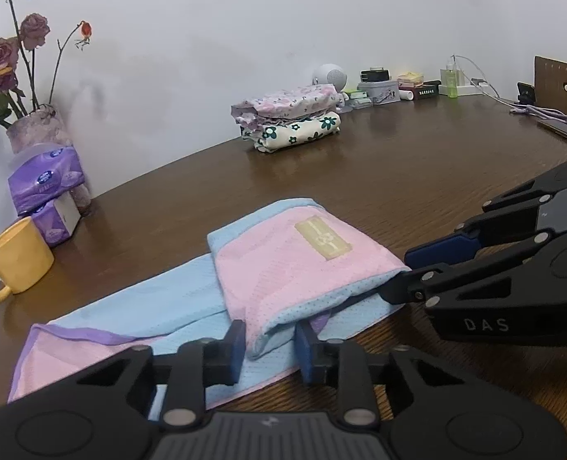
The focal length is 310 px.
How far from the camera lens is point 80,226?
0.459 m

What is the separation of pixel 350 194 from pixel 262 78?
51.2 cm

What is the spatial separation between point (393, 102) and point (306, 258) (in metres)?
0.757

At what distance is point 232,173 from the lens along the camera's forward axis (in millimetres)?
476

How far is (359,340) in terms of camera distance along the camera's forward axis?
168mm

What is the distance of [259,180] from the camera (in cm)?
42.2

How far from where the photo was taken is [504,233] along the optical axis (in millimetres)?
142

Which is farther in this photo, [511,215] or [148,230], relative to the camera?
[148,230]

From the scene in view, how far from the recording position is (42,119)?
0.421 m

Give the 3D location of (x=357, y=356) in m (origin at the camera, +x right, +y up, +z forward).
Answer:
(0.024, -0.040, 0.090)

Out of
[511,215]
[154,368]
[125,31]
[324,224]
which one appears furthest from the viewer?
[125,31]

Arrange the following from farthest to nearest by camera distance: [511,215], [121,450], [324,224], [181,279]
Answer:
[181,279]
[324,224]
[511,215]
[121,450]

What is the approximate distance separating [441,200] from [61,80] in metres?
0.751

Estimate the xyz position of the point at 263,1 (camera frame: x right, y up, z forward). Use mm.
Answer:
(-42, 577, 608)

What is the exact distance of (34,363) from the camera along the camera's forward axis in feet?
0.616

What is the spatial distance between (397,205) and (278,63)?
1.898ft

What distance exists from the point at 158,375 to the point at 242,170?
419 mm

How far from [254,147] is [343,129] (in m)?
0.180

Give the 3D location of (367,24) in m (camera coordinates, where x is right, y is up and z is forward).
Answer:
(0.253, 0.615, 0.736)

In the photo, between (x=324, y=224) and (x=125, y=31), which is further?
(x=125, y=31)

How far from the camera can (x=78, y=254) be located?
36.5cm

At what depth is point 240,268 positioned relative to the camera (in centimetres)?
20.4

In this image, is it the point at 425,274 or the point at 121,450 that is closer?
the point at 121,450
